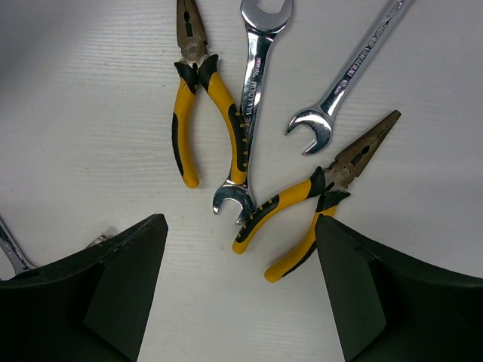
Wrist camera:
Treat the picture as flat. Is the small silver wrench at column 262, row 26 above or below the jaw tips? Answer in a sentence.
In the picture, the small silver wrench at column 262, row 26 is above the jaw tips.
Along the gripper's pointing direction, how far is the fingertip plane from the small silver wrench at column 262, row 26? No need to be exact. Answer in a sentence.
The forward distance from the fingertips along the gripper's axis to the small silver wrench at column 262, row 26 is 0.14 metres.
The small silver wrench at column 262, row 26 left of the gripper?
no
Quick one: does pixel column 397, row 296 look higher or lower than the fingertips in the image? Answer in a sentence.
In the image, pixel column 397, row 296 appears lower than the fingertips.
